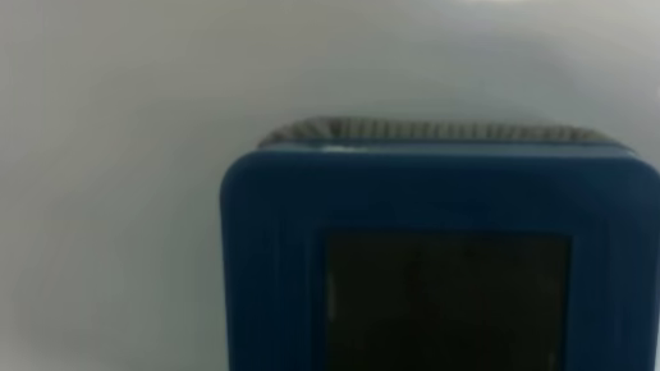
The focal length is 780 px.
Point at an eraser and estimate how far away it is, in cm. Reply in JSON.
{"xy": [441, 296], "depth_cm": 9.5}
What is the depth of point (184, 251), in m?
0.121
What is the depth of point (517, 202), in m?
0.092
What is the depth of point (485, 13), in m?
0.113
